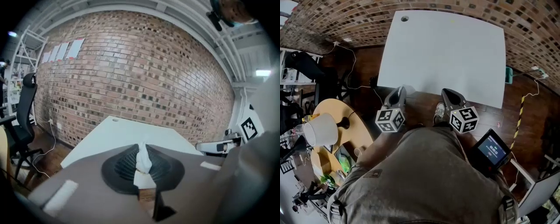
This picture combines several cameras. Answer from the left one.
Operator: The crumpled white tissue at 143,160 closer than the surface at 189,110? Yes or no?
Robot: yes
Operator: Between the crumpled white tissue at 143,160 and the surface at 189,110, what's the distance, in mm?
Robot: 995
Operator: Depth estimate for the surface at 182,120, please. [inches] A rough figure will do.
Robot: 32
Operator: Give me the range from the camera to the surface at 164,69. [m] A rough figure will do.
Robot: 0.64
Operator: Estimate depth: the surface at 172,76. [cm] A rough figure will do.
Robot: 67
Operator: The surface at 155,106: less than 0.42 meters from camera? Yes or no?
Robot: no
